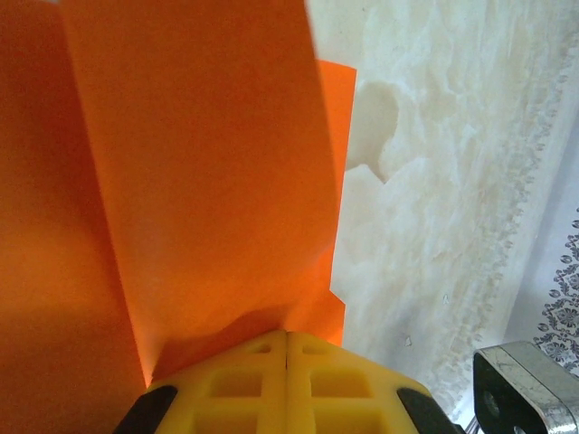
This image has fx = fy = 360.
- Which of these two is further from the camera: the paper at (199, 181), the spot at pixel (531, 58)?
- the spot at pixel (531, 58)
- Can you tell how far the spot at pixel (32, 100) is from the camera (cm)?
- 4.3 cm
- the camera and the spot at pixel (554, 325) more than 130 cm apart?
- no
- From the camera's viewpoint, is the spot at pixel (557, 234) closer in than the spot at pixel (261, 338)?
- no
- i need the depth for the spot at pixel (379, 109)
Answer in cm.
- 10.4 cm
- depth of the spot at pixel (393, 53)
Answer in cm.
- 10.2 cm
